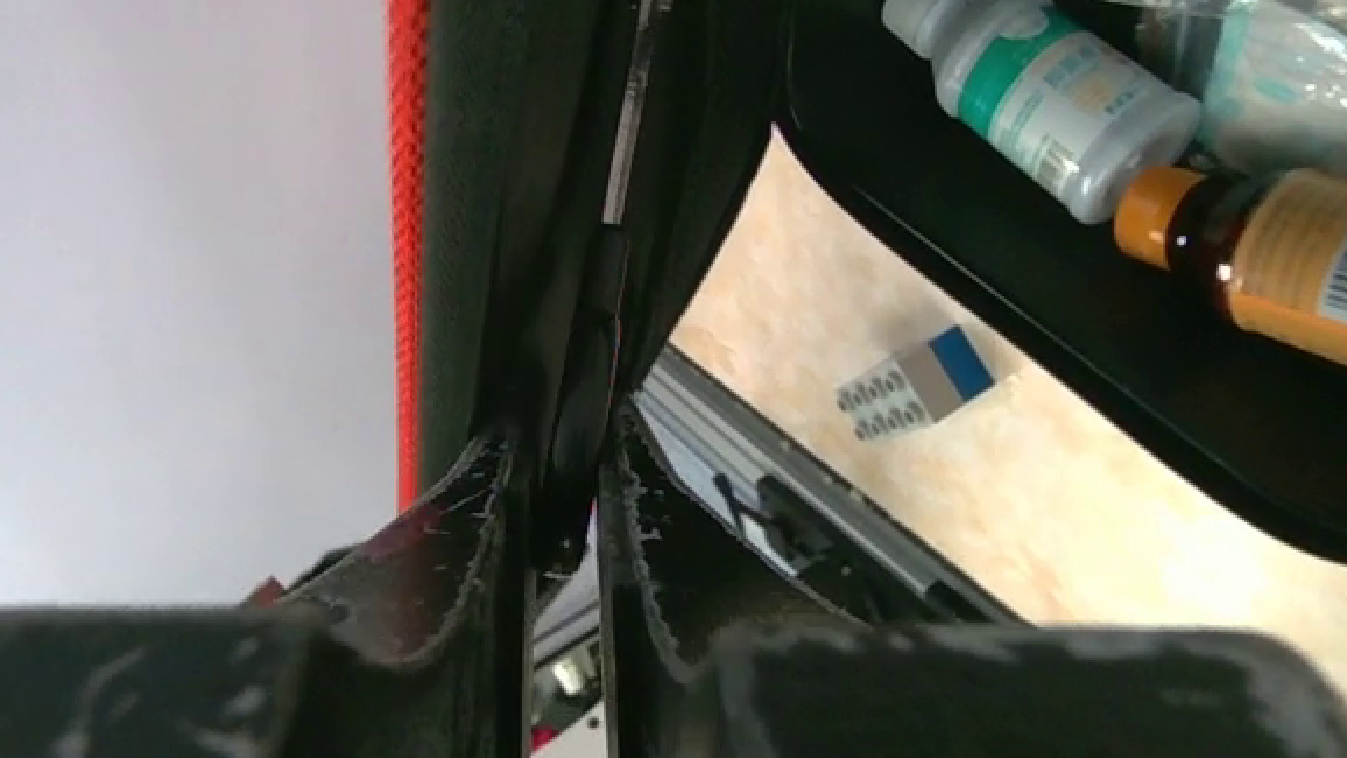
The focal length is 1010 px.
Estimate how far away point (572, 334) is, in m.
0.141
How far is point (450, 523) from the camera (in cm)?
9.0
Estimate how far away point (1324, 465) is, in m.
0.228
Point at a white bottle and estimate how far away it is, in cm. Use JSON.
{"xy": [1040, 89], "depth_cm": 29.8}
